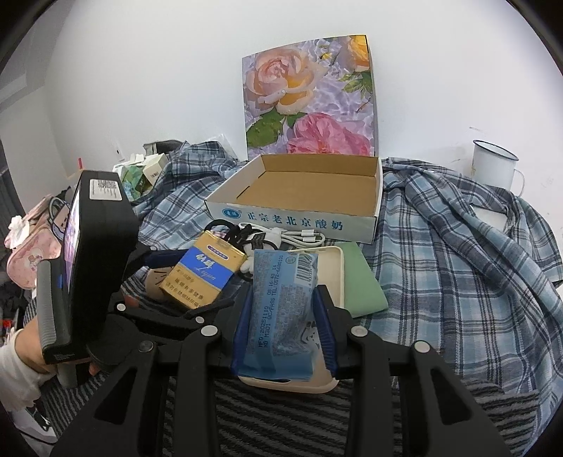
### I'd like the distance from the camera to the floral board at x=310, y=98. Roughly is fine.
About 0.38 metres.

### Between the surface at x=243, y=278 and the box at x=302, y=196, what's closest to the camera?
The surface at x=243, y=278.

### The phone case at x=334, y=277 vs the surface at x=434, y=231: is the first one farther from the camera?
No.

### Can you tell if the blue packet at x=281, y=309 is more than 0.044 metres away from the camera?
Yes.

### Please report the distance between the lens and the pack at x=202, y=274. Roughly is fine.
About 0.20 metres.

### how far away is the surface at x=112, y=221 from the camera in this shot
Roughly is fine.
About 0.07 metres.

